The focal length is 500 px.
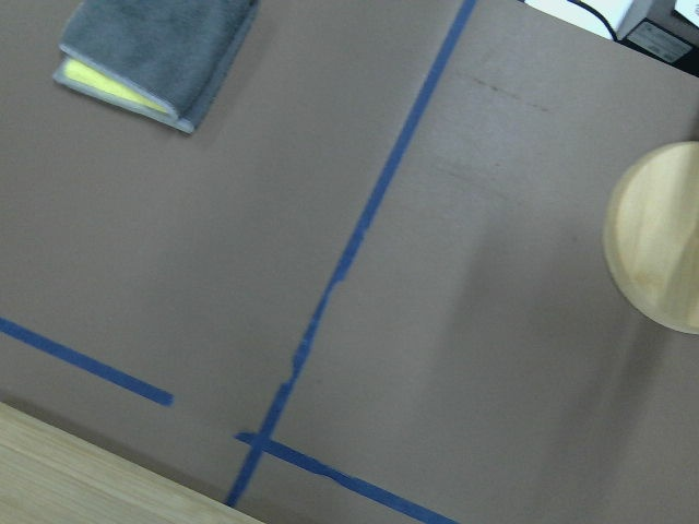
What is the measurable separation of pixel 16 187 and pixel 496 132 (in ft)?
1.225

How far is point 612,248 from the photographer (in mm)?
386

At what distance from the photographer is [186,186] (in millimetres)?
388

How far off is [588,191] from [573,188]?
1.2cm

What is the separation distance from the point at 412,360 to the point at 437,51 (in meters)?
0.247

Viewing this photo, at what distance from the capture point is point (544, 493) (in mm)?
370

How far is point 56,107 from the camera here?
15.44 inches

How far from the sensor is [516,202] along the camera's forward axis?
0.395 metres

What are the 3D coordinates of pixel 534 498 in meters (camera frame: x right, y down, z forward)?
(0.134, 0.174, 0.369)

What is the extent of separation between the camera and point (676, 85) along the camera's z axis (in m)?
0.411

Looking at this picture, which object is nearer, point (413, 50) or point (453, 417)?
point (453, 417)

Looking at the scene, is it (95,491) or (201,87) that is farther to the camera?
(201,87)

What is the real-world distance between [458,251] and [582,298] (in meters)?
0.102

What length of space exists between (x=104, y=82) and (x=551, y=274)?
0.372 m

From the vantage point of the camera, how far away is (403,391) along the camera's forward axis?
0.375 metres

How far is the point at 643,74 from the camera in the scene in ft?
1.348

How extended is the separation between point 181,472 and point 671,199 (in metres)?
0.419

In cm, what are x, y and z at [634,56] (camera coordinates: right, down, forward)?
(23.2, -16.8, 41.3)

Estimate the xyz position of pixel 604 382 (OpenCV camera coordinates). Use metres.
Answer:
(0.191, 0.092, 0.381)

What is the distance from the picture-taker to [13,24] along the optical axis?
0.399 meters
